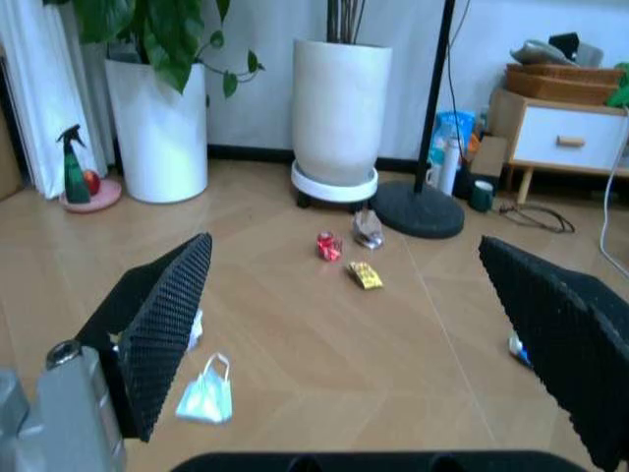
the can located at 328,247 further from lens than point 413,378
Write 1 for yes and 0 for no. 1
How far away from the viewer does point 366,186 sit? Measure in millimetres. 1345 mm
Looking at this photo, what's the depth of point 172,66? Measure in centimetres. 109.1 cm
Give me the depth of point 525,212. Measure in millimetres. 1537 mm
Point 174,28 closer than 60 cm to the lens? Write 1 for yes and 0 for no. 0
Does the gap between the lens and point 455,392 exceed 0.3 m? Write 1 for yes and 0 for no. 1
